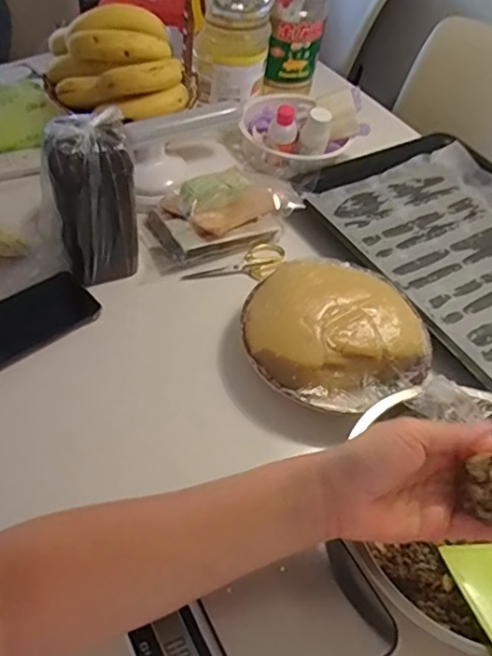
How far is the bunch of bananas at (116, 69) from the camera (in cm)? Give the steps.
Edge pixels: (44, 73), (184, 73)
True size ≈ 18.1 cm
Apparent size = 184 − 44 = 140 px
Focal length ≈ 540 px
Depth = focal length × true size / apparent size = 540 × 18.1 / 140 = 69.8 cm
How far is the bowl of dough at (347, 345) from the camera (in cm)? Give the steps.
Edge pixels: (241, 336), (429, 336)
True size ≈ 19.6 cm
Apparent size = 429 − 241 = 188 px
Depth = focal length × true size / apparent size = 540 × 19.6 / 188 = 56.3 cm
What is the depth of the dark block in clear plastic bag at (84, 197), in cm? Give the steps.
Edge pixels: (76, 114), (113, 281)
True size ≈ 18.1 cm
Apparent size = √((113 − 76)² + (281 − 114)²) = 171 px
Depth = focal length × true size / apparent size = 540 × 18.1 / 171 = 57.2 cm
